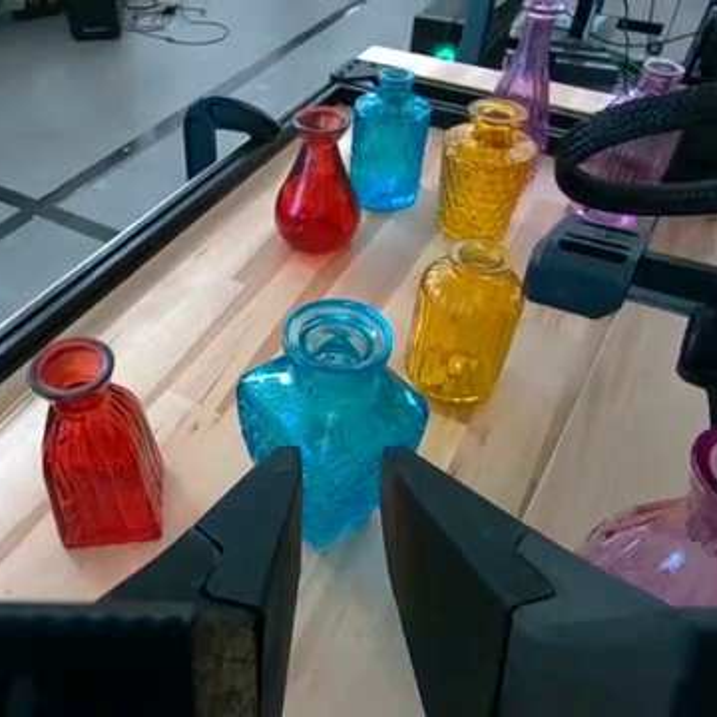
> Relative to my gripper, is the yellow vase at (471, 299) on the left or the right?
right
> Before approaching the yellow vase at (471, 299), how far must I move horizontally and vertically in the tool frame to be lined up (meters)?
0.089 right, then 0.034 down
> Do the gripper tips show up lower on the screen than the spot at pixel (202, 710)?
no
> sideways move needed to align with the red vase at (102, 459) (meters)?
0.098 left
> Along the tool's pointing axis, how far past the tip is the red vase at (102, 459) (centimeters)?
16.9
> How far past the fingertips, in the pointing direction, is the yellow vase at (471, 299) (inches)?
10.0
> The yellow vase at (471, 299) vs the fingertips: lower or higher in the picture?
higher
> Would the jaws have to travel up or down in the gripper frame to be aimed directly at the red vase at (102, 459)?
down
